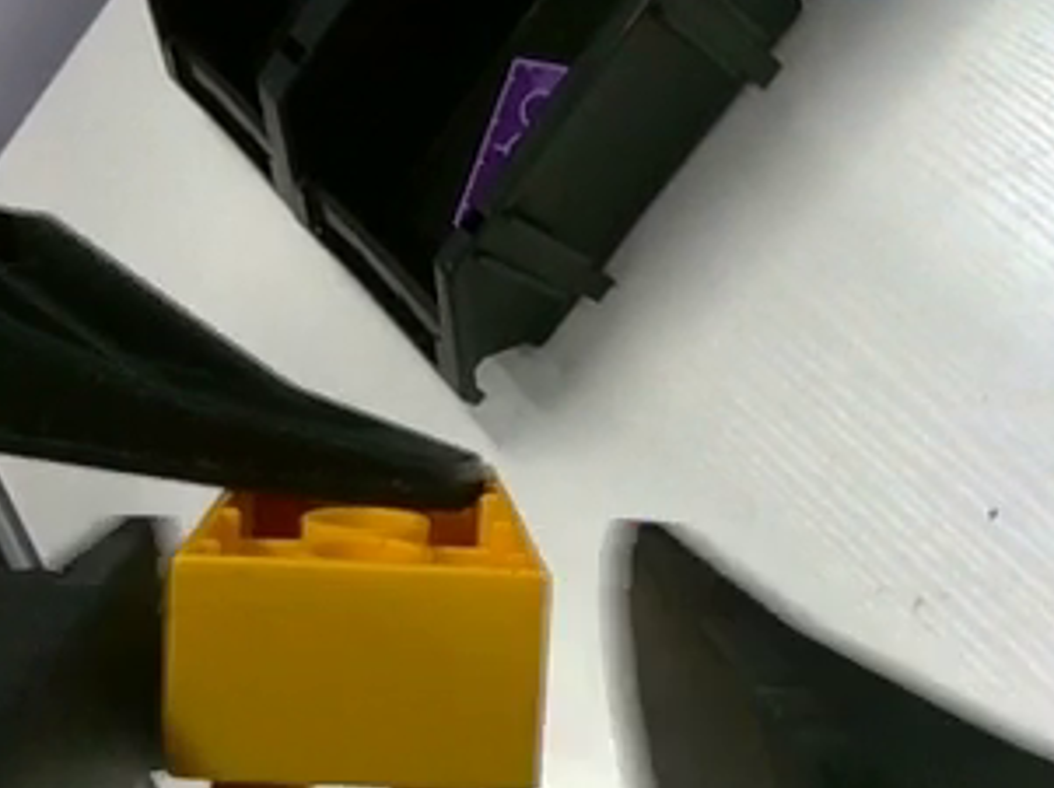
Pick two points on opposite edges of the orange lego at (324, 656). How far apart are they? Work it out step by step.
Real size ≈ 3.2 cm
Edges: (166, 656), (544, 656)
Size in the image = 544 - 166 = 378 px
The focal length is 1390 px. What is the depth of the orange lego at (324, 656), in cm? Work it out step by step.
Distance = focal length · real size / size in the image = 1390 · 3.2 / 378 = 11.8 cm
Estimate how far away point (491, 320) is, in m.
0.459
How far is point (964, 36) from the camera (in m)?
0.422
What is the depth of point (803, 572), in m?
0.408
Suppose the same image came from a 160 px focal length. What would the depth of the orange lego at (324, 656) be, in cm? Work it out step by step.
Distance = focal length · real size / size in the image = 160 · 3.2 / 378 = 1.4 cm
